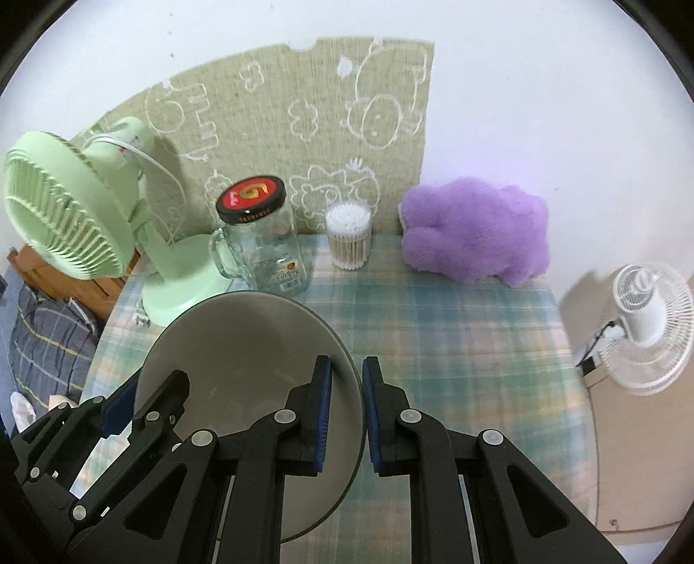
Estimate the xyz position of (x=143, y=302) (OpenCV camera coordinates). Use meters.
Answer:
(-0.304, 0.007, 0.321)

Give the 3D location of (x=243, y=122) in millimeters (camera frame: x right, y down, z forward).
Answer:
(-124, -214, 260)

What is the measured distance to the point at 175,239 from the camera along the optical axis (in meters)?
0.414

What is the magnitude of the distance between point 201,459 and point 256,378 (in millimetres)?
97

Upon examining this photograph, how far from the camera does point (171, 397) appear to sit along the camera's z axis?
4.40 inches

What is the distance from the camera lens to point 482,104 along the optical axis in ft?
0.722

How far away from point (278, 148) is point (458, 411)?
0.366m

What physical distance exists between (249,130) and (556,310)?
47.8cm

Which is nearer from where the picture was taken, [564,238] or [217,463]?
[217,463]

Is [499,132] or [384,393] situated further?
[499,132]

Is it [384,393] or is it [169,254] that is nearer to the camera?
[384,393]

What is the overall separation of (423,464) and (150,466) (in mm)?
98

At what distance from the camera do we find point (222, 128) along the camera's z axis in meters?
0.264

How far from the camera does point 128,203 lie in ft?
0.709

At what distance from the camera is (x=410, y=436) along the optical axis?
0.072 metres

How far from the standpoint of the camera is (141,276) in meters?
0.371

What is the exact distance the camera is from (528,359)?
258mm
